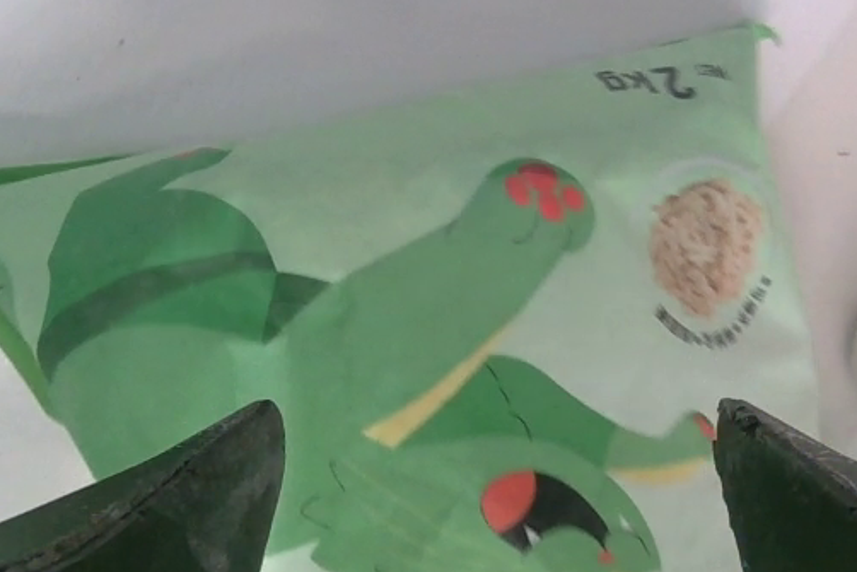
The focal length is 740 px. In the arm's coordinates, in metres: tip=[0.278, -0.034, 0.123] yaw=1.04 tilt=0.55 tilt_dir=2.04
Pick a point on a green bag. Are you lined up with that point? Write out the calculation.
Green bag: pixel (473, 268)
Where the gripper would land: (465, 367)
Offset right in the image ~ 0.006 m
Offset up in the image ~ 0.020 m
Image right, in the arm's axes = (cos(yaw), sin(yaw)) = (cos(1.04), sin(1.04)) = (0.506, 0.862)
Image up, in the arm's axes = (-sin(yaw), cos(yaw)) = (-0.862, 0.506)
Move = offset right * image right + offset up * image up = 0.006 * (0.506, 0.862) + 0.020 * (-0.862, 0.506) = (-0.014, 0.015) m
New position = tip + move = (0.278, -0.034) + (-0.014, 0.015) = (0.264, -0.019) m
Length of the move = sqrt((-0.014)**2 + 0.015**2) = 0.021 m
Lined up (within 0.02 m)? 0.021 >= 0.02, so no
